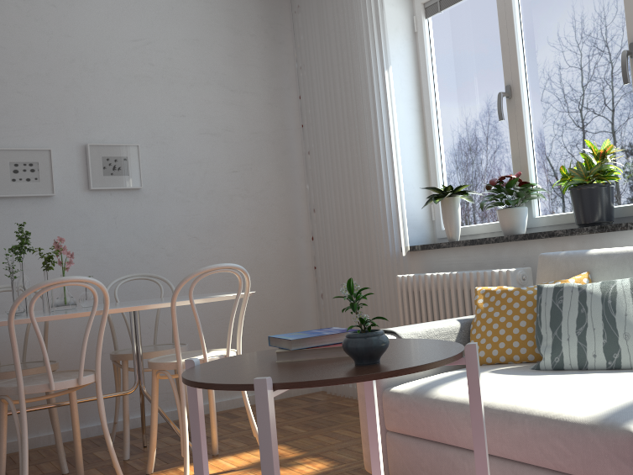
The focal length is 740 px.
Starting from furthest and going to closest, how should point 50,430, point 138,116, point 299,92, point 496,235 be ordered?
point 299,92 > point 138,116 > point 50,430 > point 496,235

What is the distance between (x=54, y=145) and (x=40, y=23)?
28.1 inches

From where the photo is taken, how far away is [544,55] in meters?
3.64

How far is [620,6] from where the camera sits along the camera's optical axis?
3245 millimetres

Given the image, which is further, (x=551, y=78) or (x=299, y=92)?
(x=299, y=92)

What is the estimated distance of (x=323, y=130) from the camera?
4.86 m

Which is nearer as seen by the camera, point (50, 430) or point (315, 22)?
point (50, 430)

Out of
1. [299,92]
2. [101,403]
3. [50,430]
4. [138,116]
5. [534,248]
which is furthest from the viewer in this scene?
[299,92]

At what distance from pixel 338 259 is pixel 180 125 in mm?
1332

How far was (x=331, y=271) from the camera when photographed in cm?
488

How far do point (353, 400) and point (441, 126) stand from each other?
5.89 feet

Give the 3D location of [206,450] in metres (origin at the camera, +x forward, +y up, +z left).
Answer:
(1.75, -0.49, 0.26)

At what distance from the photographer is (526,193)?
3.67m

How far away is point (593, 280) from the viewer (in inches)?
106

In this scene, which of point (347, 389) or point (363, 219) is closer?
point (363, 219)

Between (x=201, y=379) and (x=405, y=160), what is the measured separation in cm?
304

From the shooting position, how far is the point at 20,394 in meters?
2.90

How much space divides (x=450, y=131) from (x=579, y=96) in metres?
0.94

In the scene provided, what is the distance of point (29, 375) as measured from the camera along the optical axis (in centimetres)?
327

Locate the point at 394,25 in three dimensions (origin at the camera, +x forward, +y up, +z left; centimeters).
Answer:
(438, 125, -47)

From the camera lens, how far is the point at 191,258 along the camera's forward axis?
15.8 feet

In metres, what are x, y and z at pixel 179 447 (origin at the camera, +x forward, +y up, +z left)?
(3.90, -1.09, 0.71)

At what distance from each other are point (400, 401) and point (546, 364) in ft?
1.63
